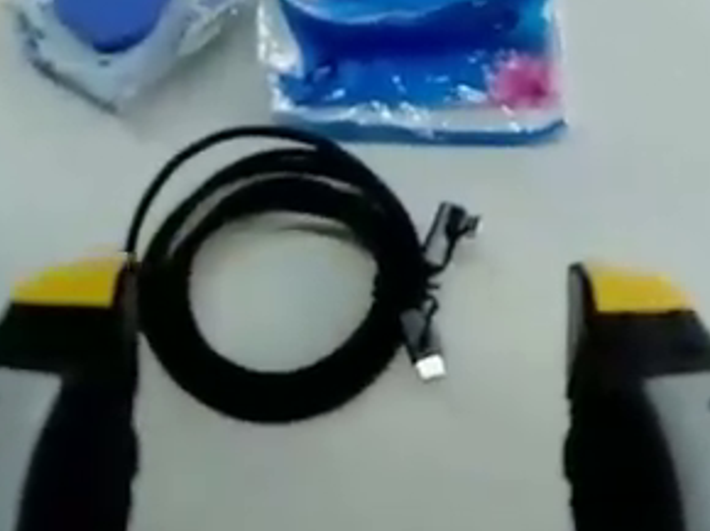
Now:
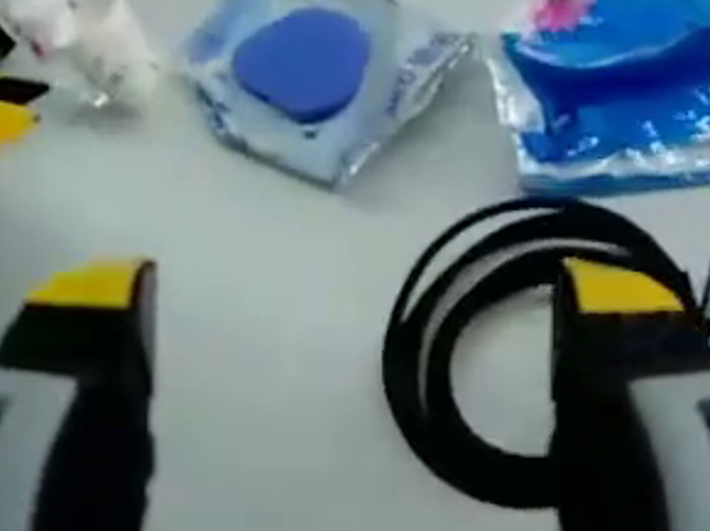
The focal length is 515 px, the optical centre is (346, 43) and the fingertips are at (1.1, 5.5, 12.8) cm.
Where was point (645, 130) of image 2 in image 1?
[394, 85]
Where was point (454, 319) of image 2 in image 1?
[194, 236]
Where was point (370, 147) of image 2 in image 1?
[150, 77]
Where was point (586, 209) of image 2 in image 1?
[325, 149]
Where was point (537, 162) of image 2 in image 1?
[291, 103]
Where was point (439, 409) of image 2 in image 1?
[178, 317]
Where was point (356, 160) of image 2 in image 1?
[134, 86]
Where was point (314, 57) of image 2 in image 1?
out of view
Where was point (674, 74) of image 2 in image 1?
[438, 42]
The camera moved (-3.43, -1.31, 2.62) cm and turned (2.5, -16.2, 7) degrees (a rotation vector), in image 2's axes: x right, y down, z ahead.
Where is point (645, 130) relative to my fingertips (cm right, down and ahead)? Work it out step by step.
Match in image 1: (394, 85)
Lens distortion: too large to triangulate
Estimated depth: about 18.1 cm
Right of the camera: about 12.1 cm
Down from the camera: about 3.6 cm
From the fingertips = (right, down, depth) - fingertips = (12.1, 3.6, 18.1) - (1.1, 5.5, 12.8) = (11.0, -1.9, 5.3) cm
If I closed now, would that point be between the fingertips? no
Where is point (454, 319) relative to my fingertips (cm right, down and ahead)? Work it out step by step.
Match in image 1: (194, 236)
Lens distortion: too large to triangulate
Estimated depth: about 16.0 cm
Right of the camera: about 3.8 cm
Down from the camera: about 9.7 cm
From the fingertips = (right, down, depth) - fingertips = (3.8, 9.7, 16.0) - (1.1, 5.5, 12.8) = (2.7, 4.2, 3.2) cm
If I closed now, would that point be between the fingertips? no
